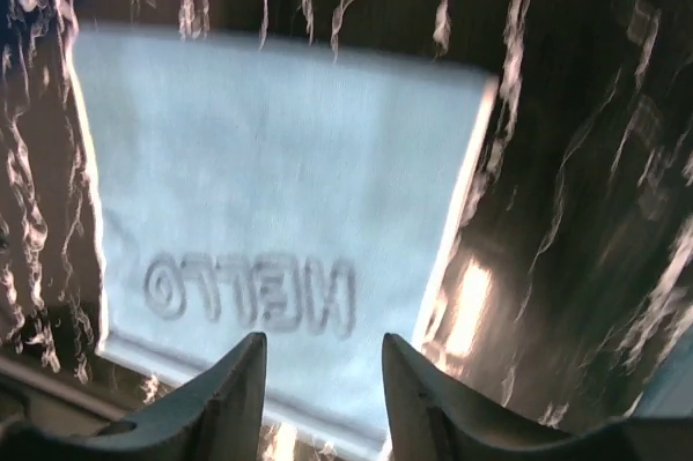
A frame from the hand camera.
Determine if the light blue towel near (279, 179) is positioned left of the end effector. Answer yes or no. Yes.
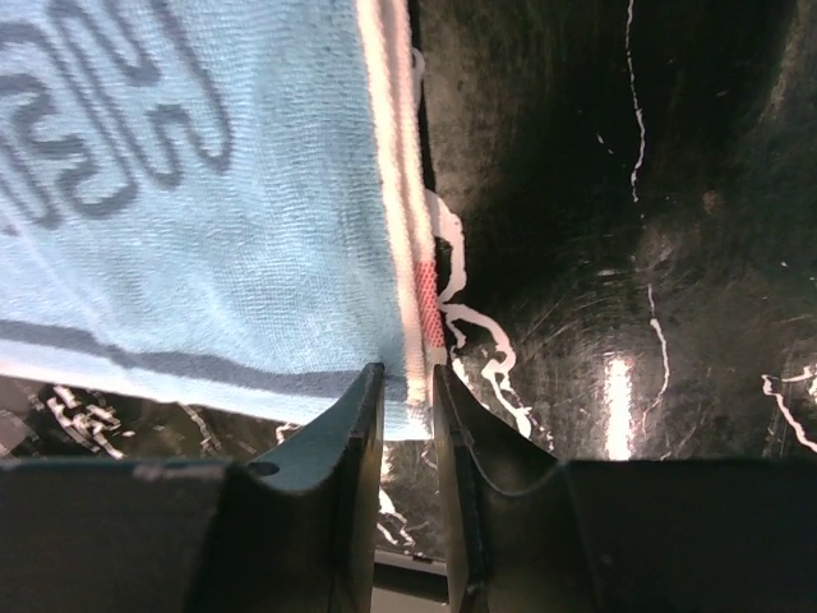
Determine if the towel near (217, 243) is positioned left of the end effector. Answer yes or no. Yes.
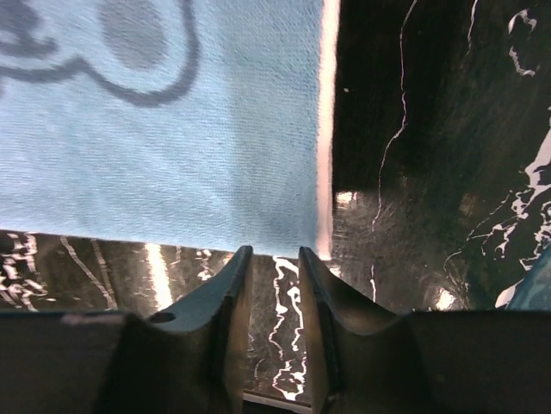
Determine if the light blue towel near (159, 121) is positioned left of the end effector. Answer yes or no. Yes.
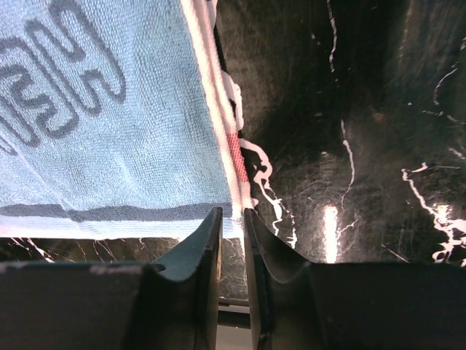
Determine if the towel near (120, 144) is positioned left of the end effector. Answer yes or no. Yes.
